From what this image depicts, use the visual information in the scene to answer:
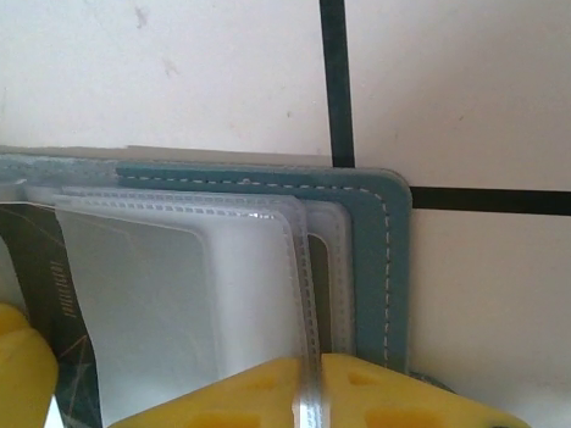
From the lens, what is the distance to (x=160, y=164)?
9.5 centimetres

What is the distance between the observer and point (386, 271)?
0.08 metres

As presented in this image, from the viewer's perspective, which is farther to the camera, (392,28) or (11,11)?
(11,11)

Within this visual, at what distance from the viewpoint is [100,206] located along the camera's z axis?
0.09m

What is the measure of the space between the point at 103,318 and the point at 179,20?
0.213 ft

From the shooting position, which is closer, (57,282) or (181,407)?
(181,407)

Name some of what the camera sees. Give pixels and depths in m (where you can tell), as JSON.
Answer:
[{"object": "thin olive strip", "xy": [326, 284], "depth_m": 0.084}, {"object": "clear sleeve", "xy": [193, 296]}, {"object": "teal cover", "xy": [383, 260], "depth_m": 0.081}, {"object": "black card", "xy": [43, 273], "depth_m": 0.109}]

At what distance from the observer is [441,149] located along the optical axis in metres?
0.07

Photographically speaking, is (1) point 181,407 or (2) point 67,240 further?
(2) point 67,240

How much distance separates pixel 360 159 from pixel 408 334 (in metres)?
0.03

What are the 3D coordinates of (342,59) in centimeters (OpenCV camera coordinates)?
(0.9, -2.4, 7.5)

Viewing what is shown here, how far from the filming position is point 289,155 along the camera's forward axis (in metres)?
0.09

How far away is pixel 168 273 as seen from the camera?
0.09 meters

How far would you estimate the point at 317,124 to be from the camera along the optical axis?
0.265 feet

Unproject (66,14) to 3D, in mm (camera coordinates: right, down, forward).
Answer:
(-41, -38, 91)

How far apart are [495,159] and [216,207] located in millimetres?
46

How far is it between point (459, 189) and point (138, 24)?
63 millimetres

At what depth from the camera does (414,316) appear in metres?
0.09
